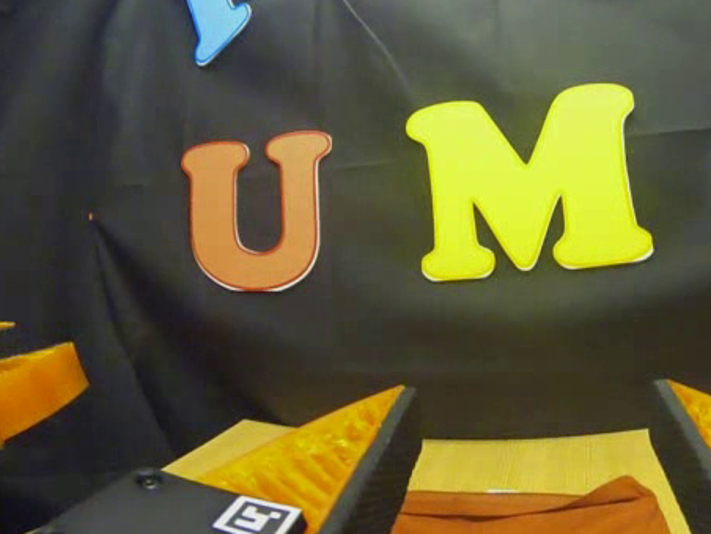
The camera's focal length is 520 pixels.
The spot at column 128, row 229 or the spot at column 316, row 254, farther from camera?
spot at column 128, row 229
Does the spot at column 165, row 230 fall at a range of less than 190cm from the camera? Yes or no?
yes
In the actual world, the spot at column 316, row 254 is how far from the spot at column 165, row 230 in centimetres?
33.7
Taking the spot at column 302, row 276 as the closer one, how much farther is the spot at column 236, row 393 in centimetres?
13.7
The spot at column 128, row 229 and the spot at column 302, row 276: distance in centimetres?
42.5
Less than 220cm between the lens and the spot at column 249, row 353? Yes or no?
yes
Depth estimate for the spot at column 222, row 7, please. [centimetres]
87.5
